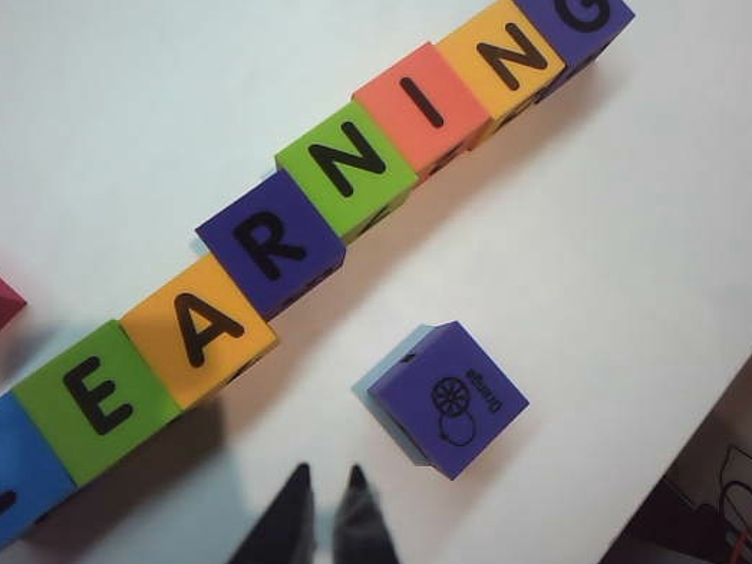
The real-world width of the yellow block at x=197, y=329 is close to 0.049 m.
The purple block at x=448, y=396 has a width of 0.054 m.
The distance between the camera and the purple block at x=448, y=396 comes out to 0.297 m.
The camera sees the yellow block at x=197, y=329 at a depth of 0.289 m.
